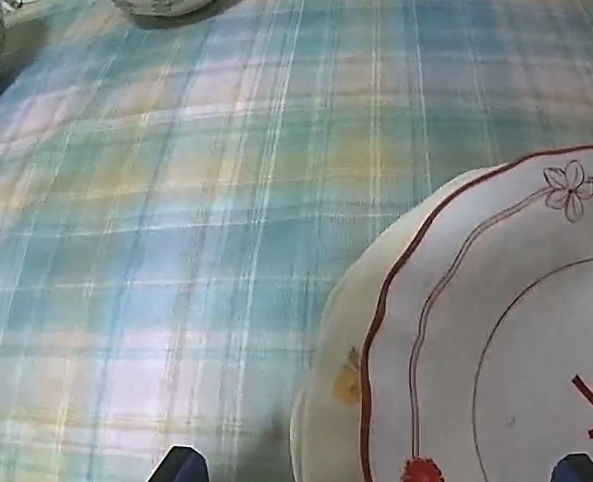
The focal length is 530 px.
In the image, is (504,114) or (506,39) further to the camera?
(506,39)

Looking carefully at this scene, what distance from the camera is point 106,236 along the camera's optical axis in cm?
24.3

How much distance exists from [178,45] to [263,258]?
0.610ft

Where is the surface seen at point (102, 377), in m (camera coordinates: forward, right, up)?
(0.202, -0.081, -0.053)

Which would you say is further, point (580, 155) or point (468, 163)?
point (468, 163)

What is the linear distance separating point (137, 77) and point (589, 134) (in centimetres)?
26.5

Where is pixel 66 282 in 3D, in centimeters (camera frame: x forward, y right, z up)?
(23.3, -11.0, -1.7)

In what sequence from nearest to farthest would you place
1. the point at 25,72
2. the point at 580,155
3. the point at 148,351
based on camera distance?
1. the point at 580,155
2. the point at 148,351
3. the point at 25,72

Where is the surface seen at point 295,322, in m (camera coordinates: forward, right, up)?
(0.201, 0.000, -0.031)

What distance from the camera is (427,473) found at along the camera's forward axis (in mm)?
121

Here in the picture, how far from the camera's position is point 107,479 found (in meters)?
0.178

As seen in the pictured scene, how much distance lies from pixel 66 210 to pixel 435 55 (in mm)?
218

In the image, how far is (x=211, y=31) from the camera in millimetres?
330

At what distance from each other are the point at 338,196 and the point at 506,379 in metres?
0.114

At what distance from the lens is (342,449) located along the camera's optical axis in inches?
5.20

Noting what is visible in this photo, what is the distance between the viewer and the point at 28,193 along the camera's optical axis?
273 millimetres

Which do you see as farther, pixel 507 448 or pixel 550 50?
pixel 550 50

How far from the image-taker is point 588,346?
0.149 metres

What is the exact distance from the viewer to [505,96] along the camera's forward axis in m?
0.255

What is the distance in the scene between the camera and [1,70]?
37.1cm

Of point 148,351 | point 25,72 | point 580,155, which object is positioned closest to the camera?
point 580,155

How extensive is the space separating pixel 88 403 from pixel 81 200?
0.112 metres

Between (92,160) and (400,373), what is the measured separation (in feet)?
0.714
